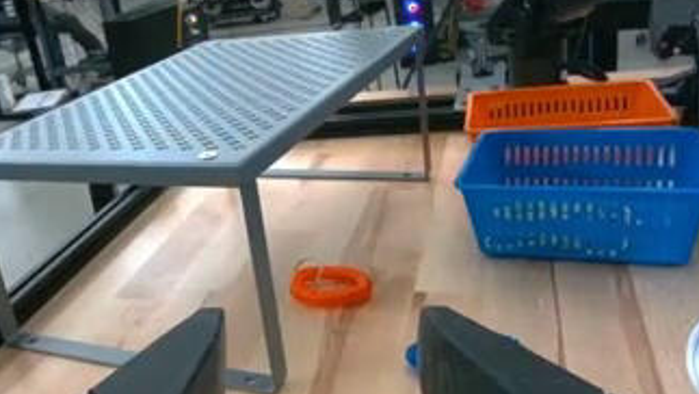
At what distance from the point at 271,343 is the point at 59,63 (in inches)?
171.52

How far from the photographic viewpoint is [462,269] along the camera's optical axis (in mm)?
488

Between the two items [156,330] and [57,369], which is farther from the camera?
[156,330]

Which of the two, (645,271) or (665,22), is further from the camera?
(665,22)

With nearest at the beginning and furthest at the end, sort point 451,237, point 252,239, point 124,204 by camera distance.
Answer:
point 252,239 → point 451,237 → point 124,204

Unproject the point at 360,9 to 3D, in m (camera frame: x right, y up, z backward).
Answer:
(0.015, 0.330, -1.255)

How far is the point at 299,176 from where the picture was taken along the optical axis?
688 mm

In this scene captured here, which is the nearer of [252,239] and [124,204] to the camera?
[252,239]

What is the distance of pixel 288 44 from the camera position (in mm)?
594

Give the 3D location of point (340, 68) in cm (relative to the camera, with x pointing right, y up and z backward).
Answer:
(-0.8, 8.9, -49.0)

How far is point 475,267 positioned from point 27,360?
0.305m

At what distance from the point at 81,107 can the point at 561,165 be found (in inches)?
14.09

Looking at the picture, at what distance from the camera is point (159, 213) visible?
63.4 centimetres

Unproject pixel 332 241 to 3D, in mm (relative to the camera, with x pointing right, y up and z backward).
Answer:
(-15, -35, -550)

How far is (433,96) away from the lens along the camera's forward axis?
2.660 ft

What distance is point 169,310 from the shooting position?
1.566 feet

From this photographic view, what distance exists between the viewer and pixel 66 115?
46.6 cm

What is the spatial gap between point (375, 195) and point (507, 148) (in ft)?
0.397

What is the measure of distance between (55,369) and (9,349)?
51mm

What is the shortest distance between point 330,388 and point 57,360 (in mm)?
184

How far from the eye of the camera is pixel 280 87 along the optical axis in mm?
459

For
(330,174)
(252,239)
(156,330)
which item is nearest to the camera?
(252,239)

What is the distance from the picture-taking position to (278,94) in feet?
1.448
